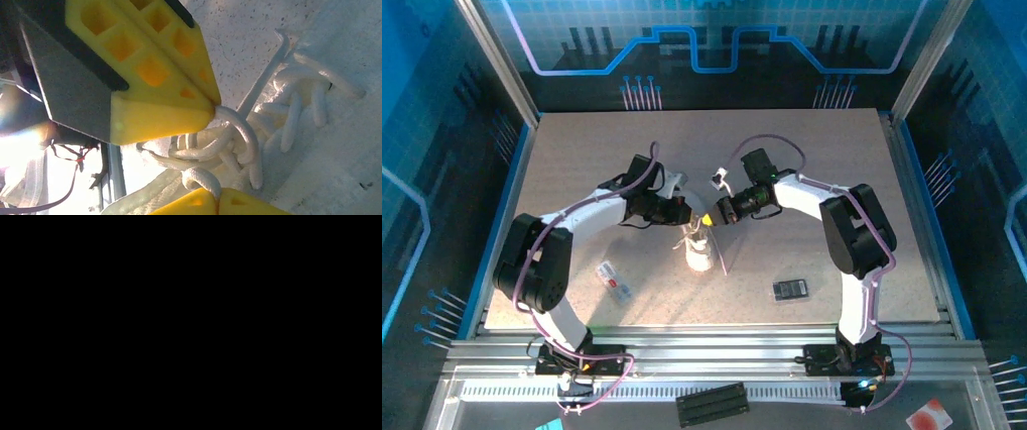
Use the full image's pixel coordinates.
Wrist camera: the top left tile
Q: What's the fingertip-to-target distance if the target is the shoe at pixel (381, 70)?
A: 8.6 cm
